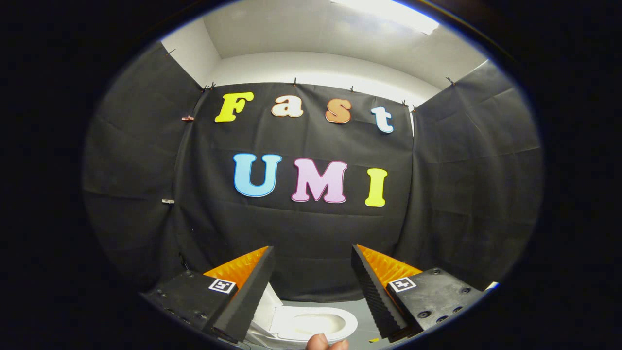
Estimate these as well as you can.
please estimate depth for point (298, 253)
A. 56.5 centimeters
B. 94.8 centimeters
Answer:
B
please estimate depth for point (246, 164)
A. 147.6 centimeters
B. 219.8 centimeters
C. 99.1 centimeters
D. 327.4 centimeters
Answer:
C
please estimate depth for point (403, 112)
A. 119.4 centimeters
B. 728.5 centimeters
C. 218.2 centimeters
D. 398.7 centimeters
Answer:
A
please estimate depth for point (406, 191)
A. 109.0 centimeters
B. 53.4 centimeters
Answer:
A
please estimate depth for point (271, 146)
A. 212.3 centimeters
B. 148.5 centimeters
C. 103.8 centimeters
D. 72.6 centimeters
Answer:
C
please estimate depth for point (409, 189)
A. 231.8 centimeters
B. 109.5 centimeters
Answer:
B
